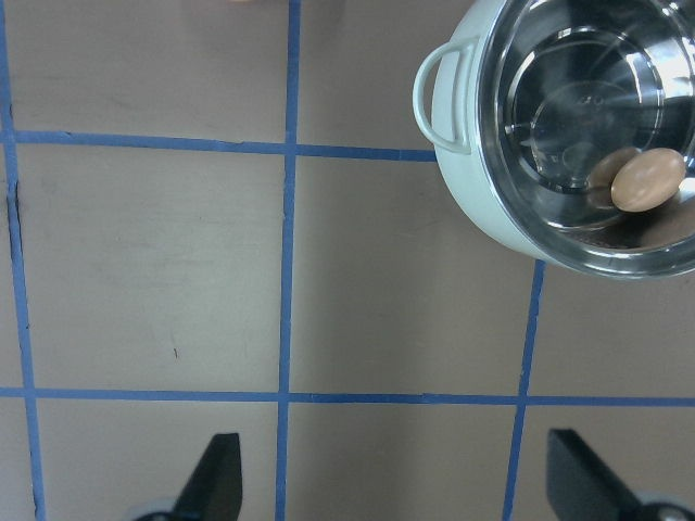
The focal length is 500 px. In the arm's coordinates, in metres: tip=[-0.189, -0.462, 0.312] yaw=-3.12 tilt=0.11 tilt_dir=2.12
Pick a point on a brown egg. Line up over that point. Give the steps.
Brown egg: pixel (645, 183)
Spot straight below the gripper: (346, 258)
Error right in the image ≈ 0.232 m
Error up in the image ≈ 0.070 m
Image right, in the arm's axes = (cos(yaw), sin(yaw)) = (cos(-3.12), sin(-3.12)) = (-1.000, -0.022)
Image up, in the arm's axes = (-sin(yaw), cos(yaw)) = (0.022, -1.000)
Move = error right · image right + error up · image up = 0.232 · (-1.000, -0.022) + 0.070 · (0.022, -1.000) = (-0.230, -0.075) m
Target = tip + move = (-0.189, -0.462) + (-0.230, -0.075) = (-0.419, -0.537) m
Length of the move = √((-0.230)² + (-0.075)²) = 0.242 m
Lined up before the move (within 0.02 m)? 0.242 ≥ 0.02, so no
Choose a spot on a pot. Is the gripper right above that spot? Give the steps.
Pot: pixel (551, 86)
Spot straight below the gripper: (346, 258)
Error right in the image ≈ 0.164 m
Error up in the image ≈ 0.147 m
Image right, in the arm's axes = (cos(yaw), sin(yaw)) = (cos(-3.12), sin(-3.12)) = (-1.000, -0.022)
Image up, in the arm's axes = (-sin(yaw), cos(yaw)) = (0.022, -1.000)
Move = error right · image right + error up · image up = 0.164 · (-1.000, -0.022) + 0.147 · (0.022, -1.000) = (-0.161, -0.151) m
Target = tip + move = (-0.189, -0.462) + (-0.161, -0.151) = (-0.350, -0.613) m
Length of the move = √((-0.161)² + (-0.151)²) = 0.221 m
Lined up (within 0.02 m)? 0.221 ≥ 0.02, so no
